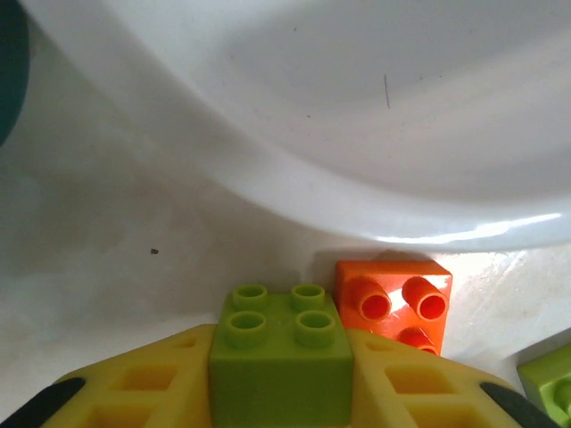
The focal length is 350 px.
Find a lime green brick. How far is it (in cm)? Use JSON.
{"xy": [278, 370], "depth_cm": 7.4}
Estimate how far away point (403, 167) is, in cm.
9.9
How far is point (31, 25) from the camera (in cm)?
8.5
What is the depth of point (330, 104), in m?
0.094
